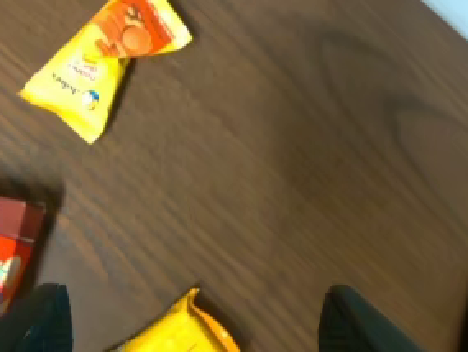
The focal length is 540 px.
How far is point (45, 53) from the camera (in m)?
0.393
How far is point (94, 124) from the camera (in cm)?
36.8
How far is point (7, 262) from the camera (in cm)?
31.4
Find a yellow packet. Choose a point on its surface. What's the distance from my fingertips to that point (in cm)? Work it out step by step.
Where the fingertips would meet: pixel (186, 311), depth ≈ 9.5 cm
Yellow packet: pixel (133, 30), depth ≈ 37.6 cm
Forward = object depth − fingertip depth = 37.6 − 9.5 = 28.1 cm
Right of the fingertips ≈ -4.0 cm
Down from the fingertips ≈ -9.8 cm
Straight-line distance = √(forward² + right² + down²) = √(28.1² + (-4.0)² + (-9.8)²) = 30.0 cm
